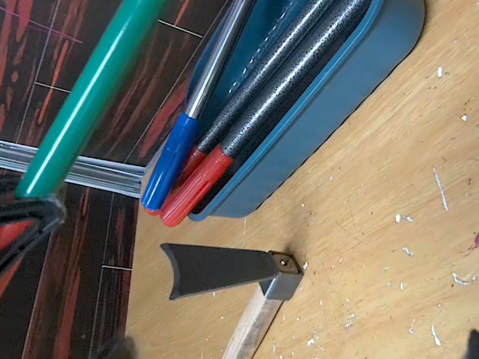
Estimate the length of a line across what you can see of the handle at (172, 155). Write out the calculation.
Physical size ≈ 11.1 cm
Opposite edges: (145, 208), (193, 117)
Size in pixels = √((193 - 145)² + (208 - 117)²) = 103 px
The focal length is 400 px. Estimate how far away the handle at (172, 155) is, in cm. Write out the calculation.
Distance = focal length × physical size / size in pixels = 400 × 11.1 / 103 = 43.1 cm
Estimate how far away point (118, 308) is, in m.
0.863
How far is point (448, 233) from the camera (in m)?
0.274
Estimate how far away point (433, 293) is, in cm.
27.2
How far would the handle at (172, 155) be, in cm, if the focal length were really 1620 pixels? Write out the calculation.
Distance = focal length × physical size / size in pixels = 1620 × 11.1 / 103 = 174.6 cm
